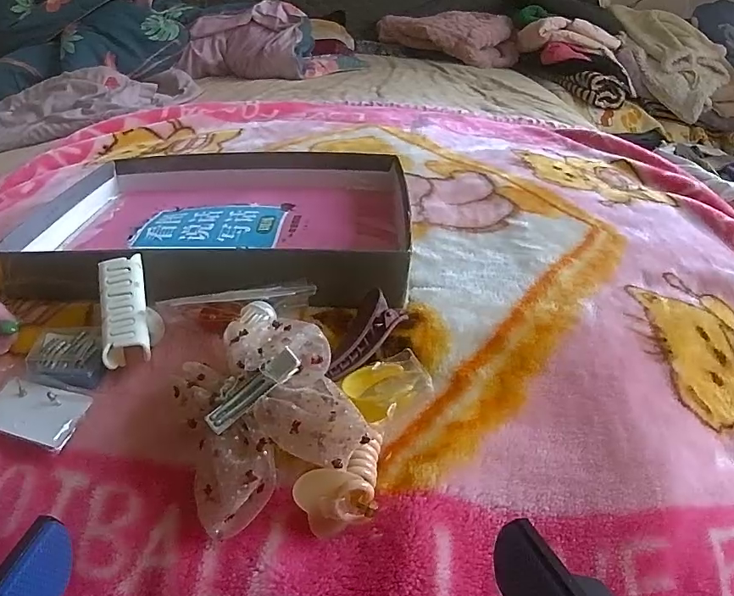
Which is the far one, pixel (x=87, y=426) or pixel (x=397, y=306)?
pixel (x=397, y=306)

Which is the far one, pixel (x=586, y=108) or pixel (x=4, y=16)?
pixel (x=586, y=108)

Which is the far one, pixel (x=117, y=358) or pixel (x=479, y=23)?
pixel (x=479, y=23)

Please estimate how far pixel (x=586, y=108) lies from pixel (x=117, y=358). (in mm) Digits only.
1665

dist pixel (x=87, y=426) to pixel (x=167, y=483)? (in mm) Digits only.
63

